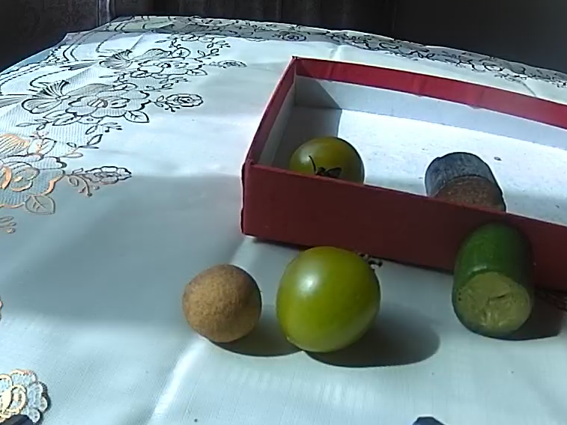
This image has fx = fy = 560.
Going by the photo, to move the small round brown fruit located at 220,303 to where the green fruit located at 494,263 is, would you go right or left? right
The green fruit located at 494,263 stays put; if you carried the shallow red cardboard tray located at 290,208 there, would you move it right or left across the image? right
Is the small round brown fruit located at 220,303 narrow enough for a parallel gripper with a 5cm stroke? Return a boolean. true
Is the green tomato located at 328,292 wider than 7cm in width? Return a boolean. false
